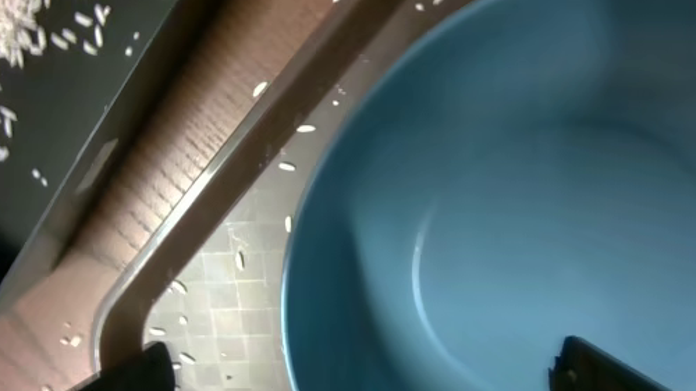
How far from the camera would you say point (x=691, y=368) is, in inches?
About 7 inches from the camera.
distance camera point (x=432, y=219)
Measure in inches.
About 7 inches.
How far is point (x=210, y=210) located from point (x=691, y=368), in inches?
About 8 inches, straight-line.
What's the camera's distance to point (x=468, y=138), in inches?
About 6 inches.
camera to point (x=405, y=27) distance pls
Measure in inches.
Point (x=405, y=27) sits about 6 inches away.
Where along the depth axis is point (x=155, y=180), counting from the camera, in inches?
Approximately 7 inches.
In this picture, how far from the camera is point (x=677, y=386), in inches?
7 inches from the camera.
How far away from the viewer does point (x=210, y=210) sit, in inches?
Around 7 inches.
